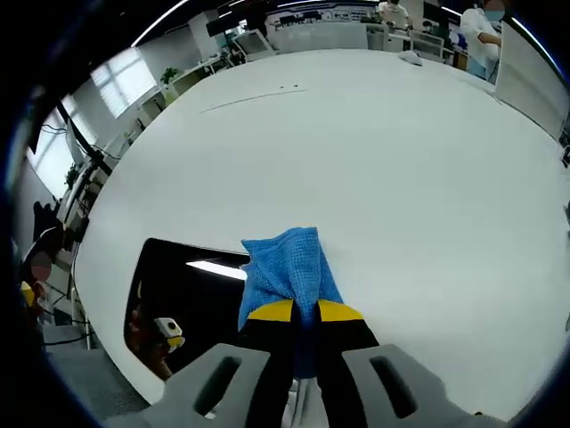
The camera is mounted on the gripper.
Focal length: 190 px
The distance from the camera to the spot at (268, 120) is 10.9 inches.
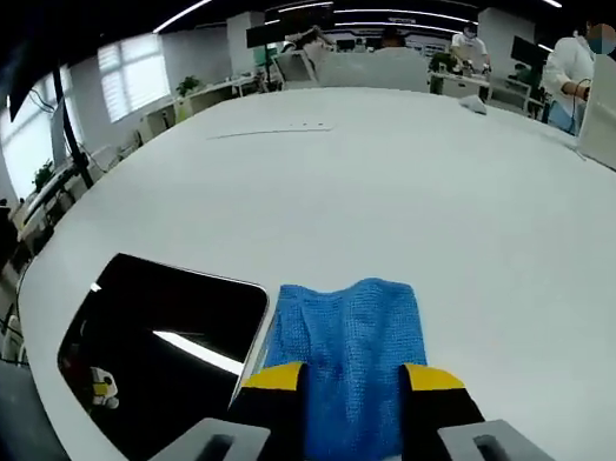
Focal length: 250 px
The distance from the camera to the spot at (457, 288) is 5.6 inches.
